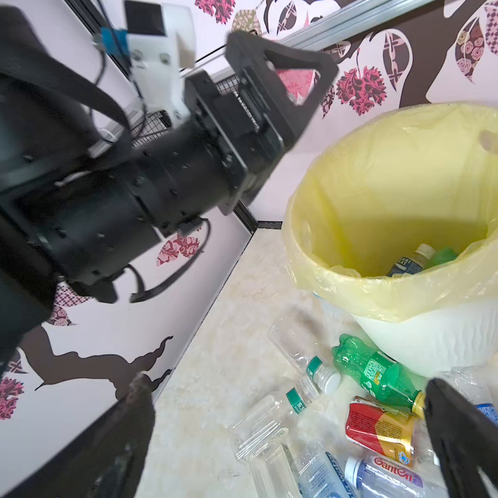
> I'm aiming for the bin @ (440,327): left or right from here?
right
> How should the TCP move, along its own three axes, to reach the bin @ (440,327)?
right: 166 millimeters, down: 129 millimeters and forward: 163 millimeters
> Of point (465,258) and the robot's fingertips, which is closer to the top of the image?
point (465,258)
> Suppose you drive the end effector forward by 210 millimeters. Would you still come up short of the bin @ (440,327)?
no
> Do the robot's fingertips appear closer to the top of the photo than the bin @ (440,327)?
no
